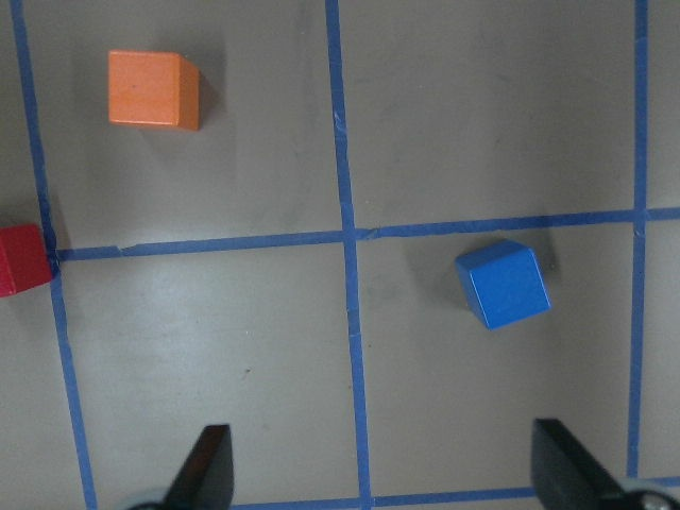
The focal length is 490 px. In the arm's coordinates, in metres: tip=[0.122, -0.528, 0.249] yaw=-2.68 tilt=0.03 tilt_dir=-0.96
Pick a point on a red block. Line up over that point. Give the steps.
Red block: pixel (24, 266)
Where the gripper would land: (359, 300)
Gap right in the image ≈ -0.255 m
Gap up in the image ≈ 0.037 m
Image right, in the arm's axes = (cos(yaw), sin(yaw)) = (cos(-2.68), sin(-2.68)) = (-0.895, -0.445)
Image up, in the arm's axes = (-sin(yaw), cos(yaw)) = (0.445, -0.895)
Move = gap right × image right + gap up × image up = -0.255 × (-0.895, -0.445) + 0.037 × (0.445, -0.895) = (0.245, 0.080) m
Target = tip + move = (0.122, -0.528) + (0.245, 0.080) = (0.367, -0.448) m
Distance to move = √(0.245² + 0.080²) = 0.258 m
Lined up before the move (within 0.02 m)? 0.258 ≥ 0.02, so no
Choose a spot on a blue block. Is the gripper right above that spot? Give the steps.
Blue block: pixel (499, 275)
Where the gripper would land: (359, 300)
Gap right in the image ≈ 0.101 m
Gap up in the image ≈ 0.025 m
Image right, in the arm's axes = (cos(yaw), sin(yaw)) = (cos(-2.68), sin(-2.68)) = (-0.895, -0.445)
Image up, in the arm's axes = (-sin(yaw), cos(yaw)) = (0.445, -0.895)
Move = gap right × image right + gap up × image up = 0.101 × (-0.895, -0.445) + 0.025 × (0.445, -0.895) = (-0.079, -0.067) m
Target = tip + move = (0.122, -0.528) + (-0.079, -0.067) = (0.043, -0.595) m
Distance to move = √((-0.079)² + (-0.067)²) = 0.104 m
Lined up (within 0.02 m)? 0.104 ≥ 0.02, so no
